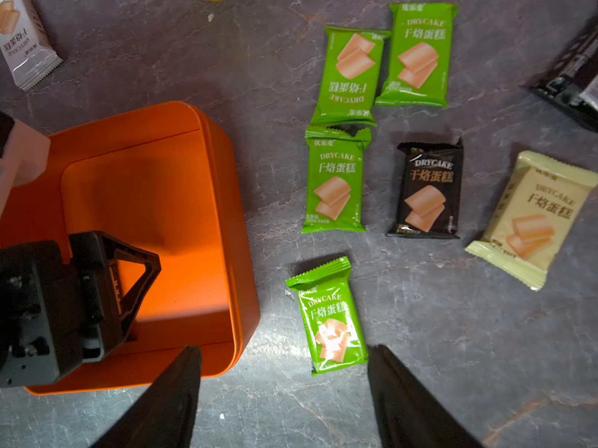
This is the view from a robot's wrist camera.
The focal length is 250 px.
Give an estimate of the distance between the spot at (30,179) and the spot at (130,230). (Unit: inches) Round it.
~4 inches
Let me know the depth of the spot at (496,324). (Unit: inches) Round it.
~8 inches
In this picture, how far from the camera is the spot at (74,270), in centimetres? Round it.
~13 centimetres
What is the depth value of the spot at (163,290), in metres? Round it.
~0.23 metres
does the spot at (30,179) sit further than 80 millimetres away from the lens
Yep
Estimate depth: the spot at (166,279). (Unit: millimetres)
~231 millimetres
